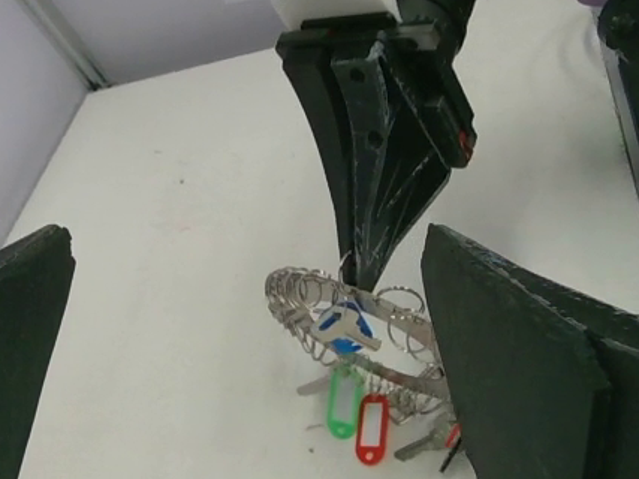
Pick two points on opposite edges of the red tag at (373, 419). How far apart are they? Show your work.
True size ≈ 4.6 cm
Edge pixels: (369, 464), (376, 394)
Size in pixels = √((376 - 369)² + (464 - 394)²) = 70 px
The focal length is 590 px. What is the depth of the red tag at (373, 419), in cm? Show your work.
Distance from the camera = focal length · true size / size in pixels = 590 · 4.6 / 70 = 38.8 cm
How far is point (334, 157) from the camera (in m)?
0.288
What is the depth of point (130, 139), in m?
0.788
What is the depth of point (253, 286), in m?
0.538
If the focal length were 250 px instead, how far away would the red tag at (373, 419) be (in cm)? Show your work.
Distance from the camera = focal length · true size / size in pixels = 250 · 4.6 / 70 = 16.4 cm
